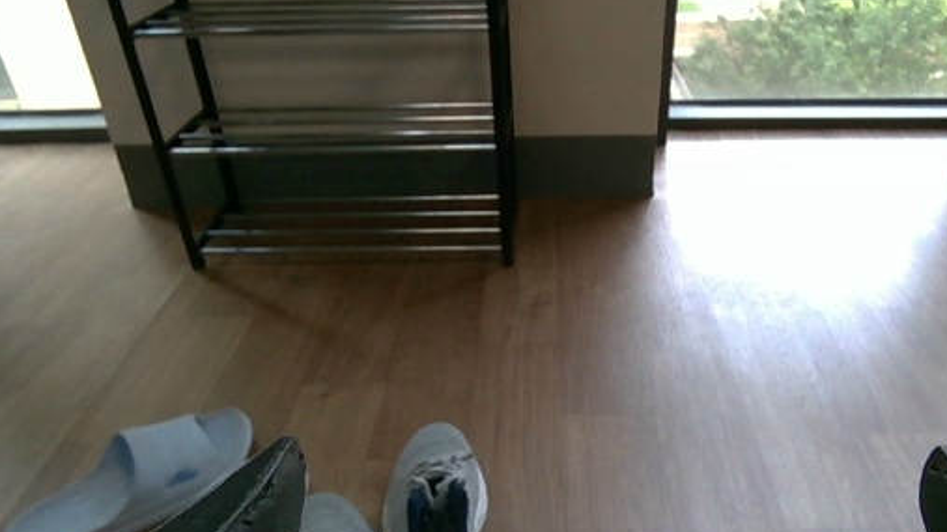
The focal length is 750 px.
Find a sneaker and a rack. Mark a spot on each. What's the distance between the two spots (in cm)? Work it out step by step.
Sneaker: at (434, 512), depth ≈ 55.2 cm
Rack: at (202, 27), depth ≈ 101.3 cm
Difference in the image plane ≈ 66.1 cm
Depth difference = 101.3 - 55.2 = 46.1 cm
Straight-line distance = √(difference in the image plane² + depth difference²) = √(66.1² + 46.1²) = 80.6 cm
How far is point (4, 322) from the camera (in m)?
1.016
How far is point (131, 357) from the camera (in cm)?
95.0
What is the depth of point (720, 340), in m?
0.992
